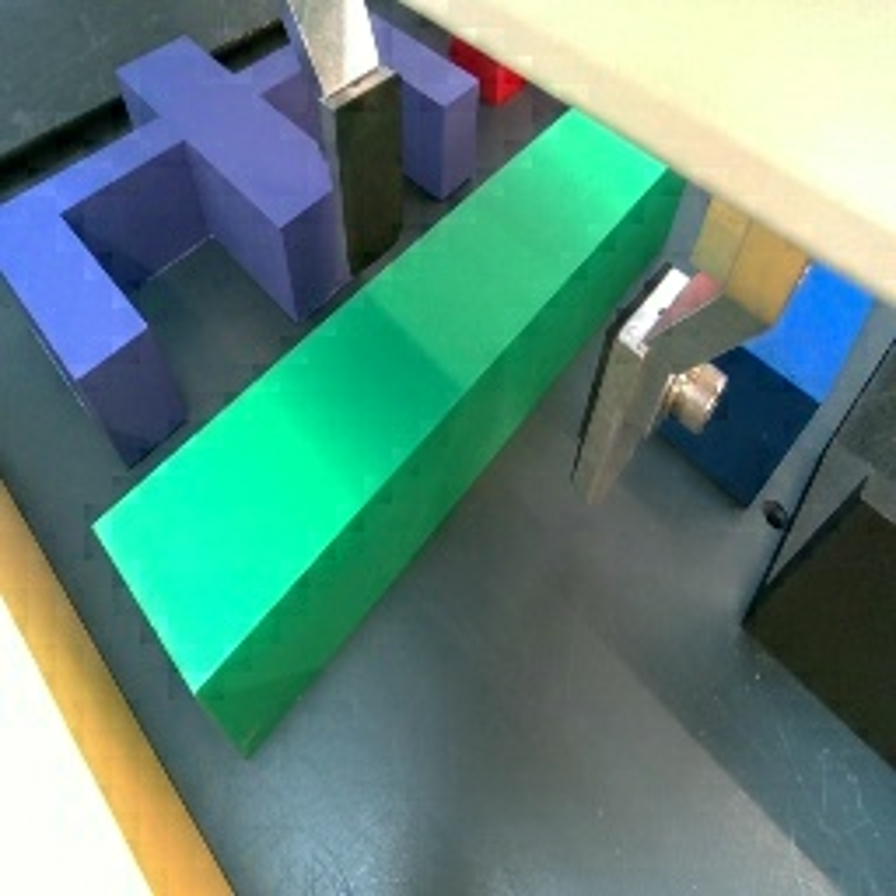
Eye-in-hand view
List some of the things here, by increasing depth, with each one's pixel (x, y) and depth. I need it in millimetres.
- yellow block: [141, 799], 88 mm
- yellow block: [750, 260], 93 mm
- green rectangular block: [253, 551], 108 mm
- blue block: [778, 379], 135 mm
- purple E-shaped block: [71, 246], 156 mm
- purple E-shaped block: [264, 187], 171 mm
- blue block: [211, 152], 179 mm
- red block: [498, 82], 247 mm

